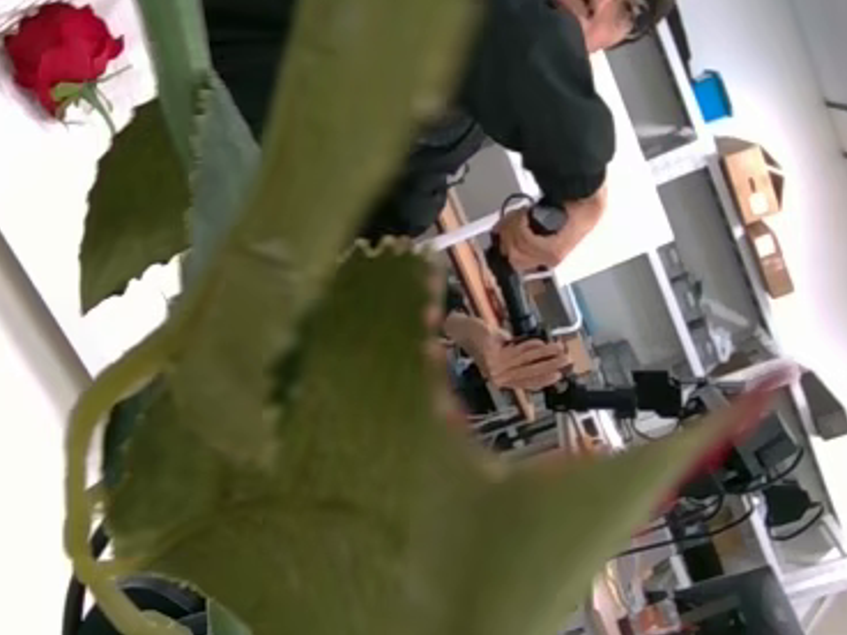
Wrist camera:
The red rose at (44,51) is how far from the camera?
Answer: 68.4 centimeters
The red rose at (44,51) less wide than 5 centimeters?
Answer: no
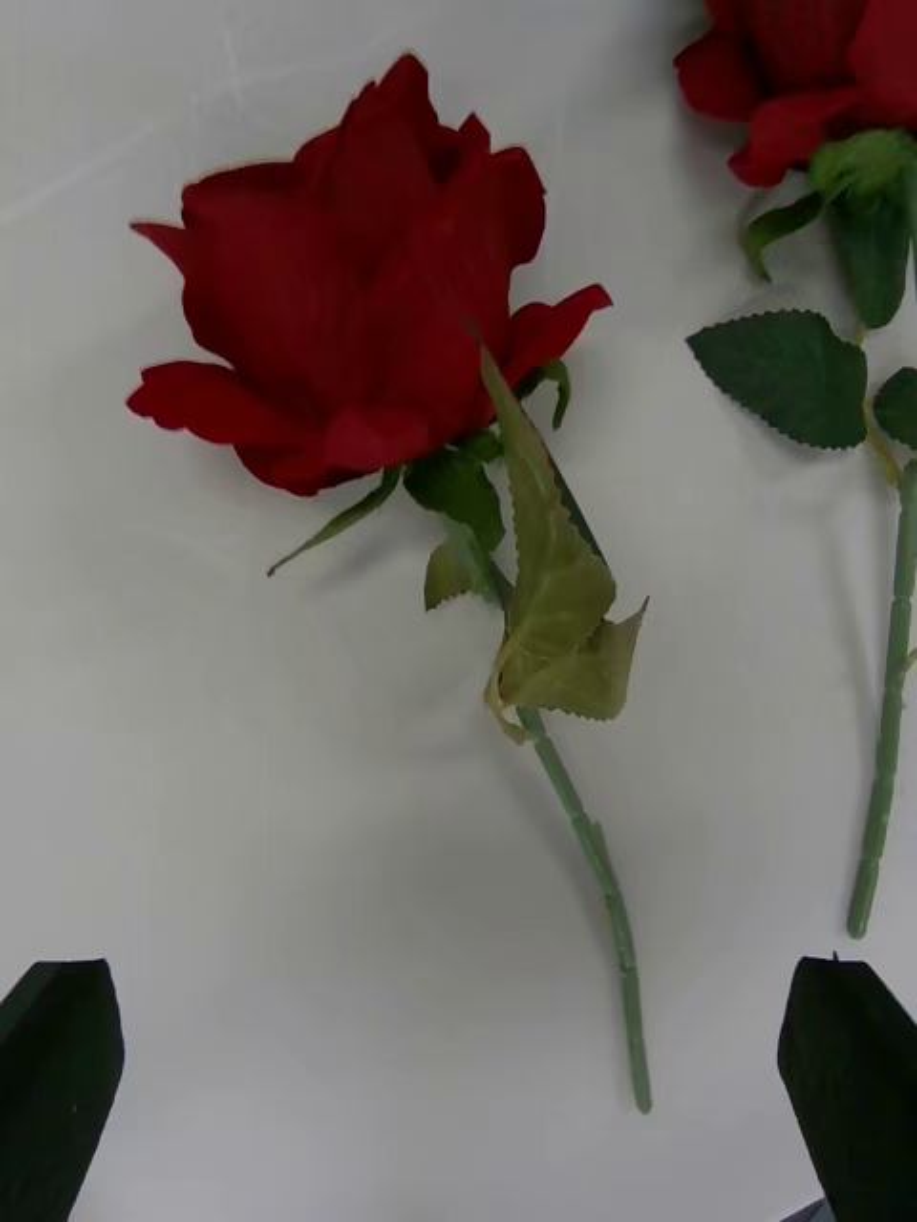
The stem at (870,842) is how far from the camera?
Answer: 25.8 centimeters
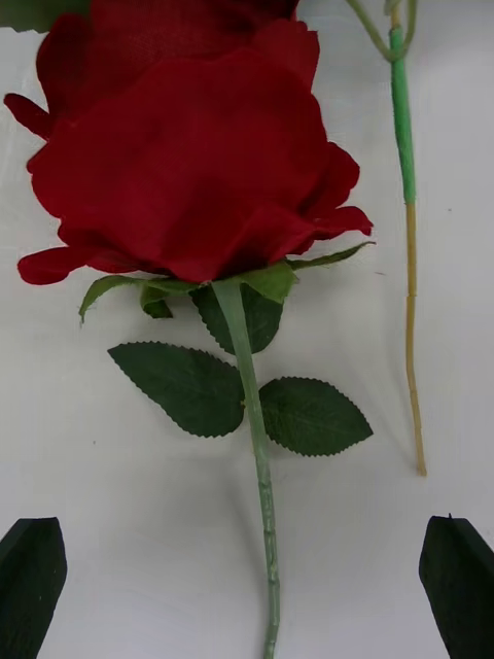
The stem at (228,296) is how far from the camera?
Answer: 12.1 centimeters
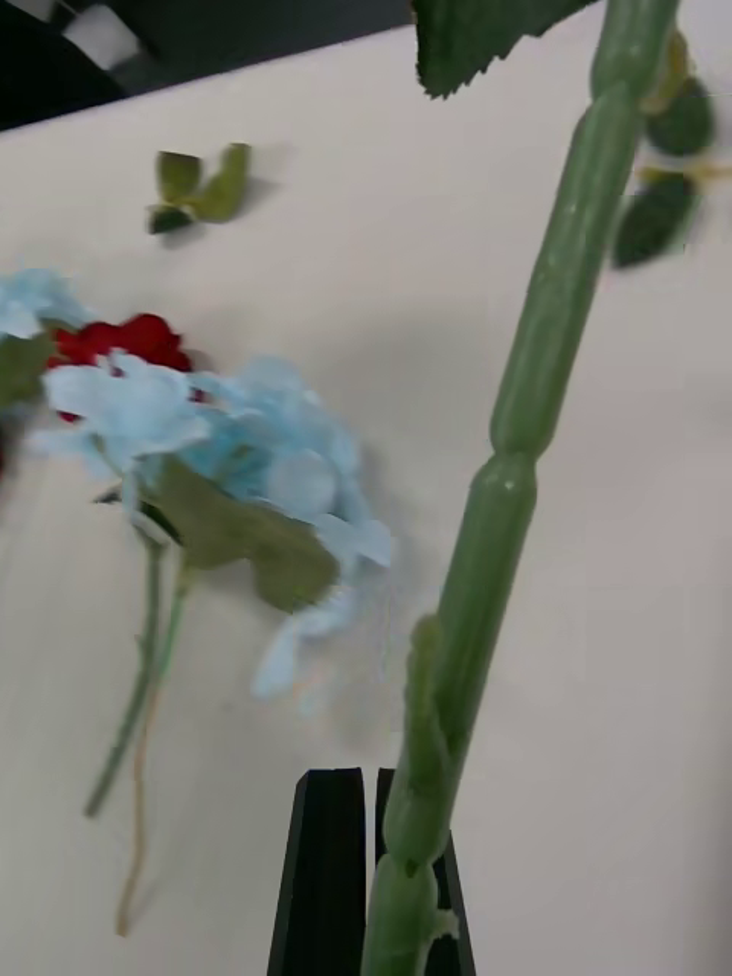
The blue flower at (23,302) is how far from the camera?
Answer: 38.4 centimeters
